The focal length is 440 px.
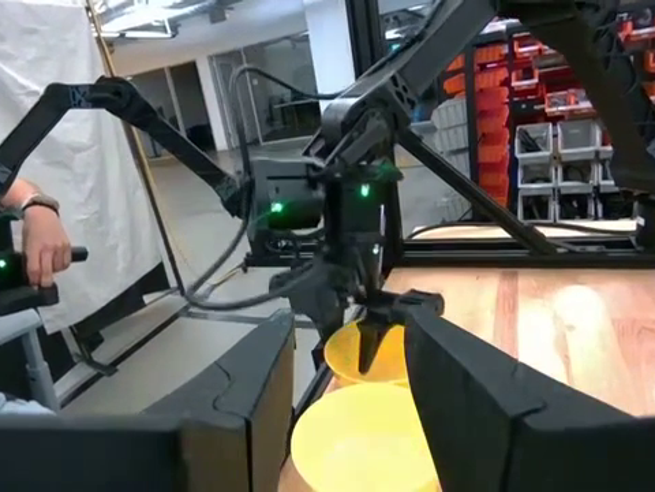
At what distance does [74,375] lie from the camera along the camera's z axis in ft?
6.810

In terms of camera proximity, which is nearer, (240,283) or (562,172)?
(562,172)

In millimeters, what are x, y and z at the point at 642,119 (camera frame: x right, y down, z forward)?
(350, -141, 515)

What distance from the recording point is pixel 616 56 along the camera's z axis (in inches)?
18.77

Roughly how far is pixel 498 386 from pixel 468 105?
8.790 feet

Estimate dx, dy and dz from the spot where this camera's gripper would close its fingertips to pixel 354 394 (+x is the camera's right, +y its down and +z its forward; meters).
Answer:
(0.018, 0.107, 0.272)

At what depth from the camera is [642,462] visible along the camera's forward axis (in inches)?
1.64

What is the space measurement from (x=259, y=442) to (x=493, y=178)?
271.3cm

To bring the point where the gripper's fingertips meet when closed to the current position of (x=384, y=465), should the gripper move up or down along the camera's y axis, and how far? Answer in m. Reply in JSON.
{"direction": "down", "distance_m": 0.158}

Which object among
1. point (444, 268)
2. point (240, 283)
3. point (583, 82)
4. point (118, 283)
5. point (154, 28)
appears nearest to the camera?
point (583, 82)

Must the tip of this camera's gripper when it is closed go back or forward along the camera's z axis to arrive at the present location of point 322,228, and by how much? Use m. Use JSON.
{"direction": "forward", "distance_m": 0.317}

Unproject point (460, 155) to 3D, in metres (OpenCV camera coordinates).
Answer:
(0.782, -0.536, 2.682)

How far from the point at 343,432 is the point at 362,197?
8.09 inches

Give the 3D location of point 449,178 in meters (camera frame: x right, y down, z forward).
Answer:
(0.173, -0.096, 0.647)

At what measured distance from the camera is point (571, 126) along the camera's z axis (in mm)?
2070

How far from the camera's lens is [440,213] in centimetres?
307.9

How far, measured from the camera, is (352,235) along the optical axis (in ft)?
1.357

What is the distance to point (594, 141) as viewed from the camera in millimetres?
2028

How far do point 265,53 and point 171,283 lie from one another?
10.457 feet

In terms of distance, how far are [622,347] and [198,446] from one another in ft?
1.753

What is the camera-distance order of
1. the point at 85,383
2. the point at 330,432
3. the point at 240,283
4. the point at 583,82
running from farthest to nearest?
the point at 240,283, the point at 85,383, the point at 583,82, the point at 330,432

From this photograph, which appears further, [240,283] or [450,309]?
[240,283]

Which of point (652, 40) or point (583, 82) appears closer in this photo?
point (583, 82)

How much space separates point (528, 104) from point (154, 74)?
3.844 meters

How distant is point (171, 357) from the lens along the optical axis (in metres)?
2.146

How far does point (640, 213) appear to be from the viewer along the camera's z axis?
0.608 m

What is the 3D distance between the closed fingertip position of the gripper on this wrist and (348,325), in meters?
0.372
